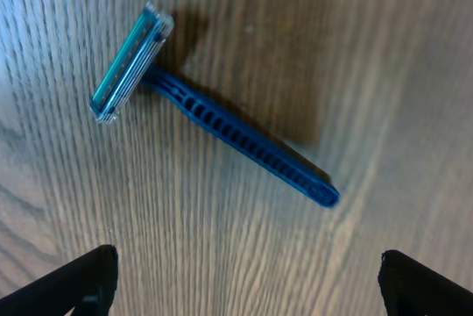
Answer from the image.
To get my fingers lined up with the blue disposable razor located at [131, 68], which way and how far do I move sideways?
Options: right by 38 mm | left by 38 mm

left by 38 mm

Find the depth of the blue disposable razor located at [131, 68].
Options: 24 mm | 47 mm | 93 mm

93 mm

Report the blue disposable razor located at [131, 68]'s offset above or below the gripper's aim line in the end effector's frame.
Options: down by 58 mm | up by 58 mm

up by 58 mm

